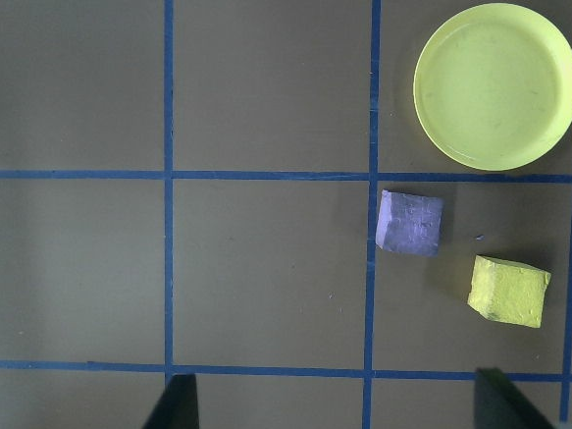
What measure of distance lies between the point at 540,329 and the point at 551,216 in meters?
0.14

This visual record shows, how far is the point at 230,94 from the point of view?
0.54 meters

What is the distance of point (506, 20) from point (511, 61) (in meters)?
0.05

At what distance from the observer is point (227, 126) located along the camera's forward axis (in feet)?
1.77

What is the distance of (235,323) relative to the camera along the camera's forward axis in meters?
0.56

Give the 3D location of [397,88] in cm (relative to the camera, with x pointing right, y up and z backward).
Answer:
(13.0, 14.6, -52.4)

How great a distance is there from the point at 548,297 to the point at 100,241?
545mm

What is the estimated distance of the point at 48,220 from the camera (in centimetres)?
56.4

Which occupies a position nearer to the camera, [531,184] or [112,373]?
[531,184]

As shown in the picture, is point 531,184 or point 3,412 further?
point 3,412

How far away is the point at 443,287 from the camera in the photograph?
1.767ft

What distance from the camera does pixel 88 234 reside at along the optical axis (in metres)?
0.56

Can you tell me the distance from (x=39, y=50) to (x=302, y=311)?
444 millimetres

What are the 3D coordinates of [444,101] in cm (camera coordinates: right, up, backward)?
(18.4, 13.1, -51.9)

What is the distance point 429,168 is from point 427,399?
0.923 ft

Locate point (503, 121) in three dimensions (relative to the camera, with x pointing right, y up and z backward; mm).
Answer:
(252, 108, -516)

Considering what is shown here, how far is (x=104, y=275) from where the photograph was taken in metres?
0.56

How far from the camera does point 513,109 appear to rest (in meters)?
0.52

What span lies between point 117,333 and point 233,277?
16.2cm

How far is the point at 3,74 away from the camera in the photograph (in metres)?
0.55
